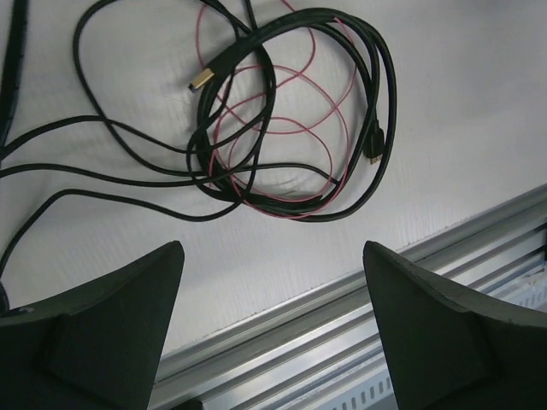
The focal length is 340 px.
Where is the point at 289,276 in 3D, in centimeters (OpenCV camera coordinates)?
(1.1, 5.2, 26.5)

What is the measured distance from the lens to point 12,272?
19.1 centimetres

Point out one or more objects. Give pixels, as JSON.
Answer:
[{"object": "cables", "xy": [282, 128]}]

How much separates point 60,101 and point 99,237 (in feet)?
0.262

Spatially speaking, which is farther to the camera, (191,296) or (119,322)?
(191,296)

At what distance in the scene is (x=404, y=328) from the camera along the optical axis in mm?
103

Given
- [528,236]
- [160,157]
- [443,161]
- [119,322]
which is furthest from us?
[528,236]

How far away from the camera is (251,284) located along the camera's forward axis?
0.254 meters

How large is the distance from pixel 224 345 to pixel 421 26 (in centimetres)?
28.5

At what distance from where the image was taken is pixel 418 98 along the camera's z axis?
0.863ft

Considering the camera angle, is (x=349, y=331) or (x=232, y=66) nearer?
(x=232, y=66)

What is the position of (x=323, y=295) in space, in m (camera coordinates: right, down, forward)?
(0.041, 0.073, 0.286)

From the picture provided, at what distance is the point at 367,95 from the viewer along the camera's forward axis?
0.784ft

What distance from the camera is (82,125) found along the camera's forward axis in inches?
7.21

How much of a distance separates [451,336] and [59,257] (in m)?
0.209

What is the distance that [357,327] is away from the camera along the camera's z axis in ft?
1.014

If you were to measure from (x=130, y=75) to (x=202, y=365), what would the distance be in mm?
211

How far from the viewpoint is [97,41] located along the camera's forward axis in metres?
0.176
